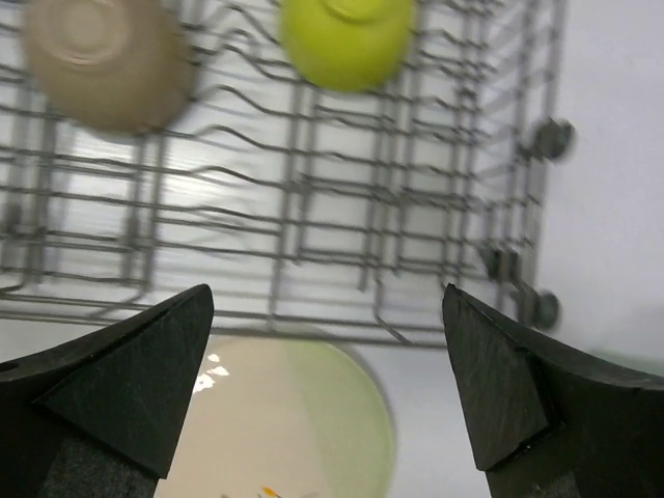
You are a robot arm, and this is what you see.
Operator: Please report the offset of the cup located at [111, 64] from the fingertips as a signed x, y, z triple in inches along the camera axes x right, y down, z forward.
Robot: (-5.5, -5.3, 4.2)
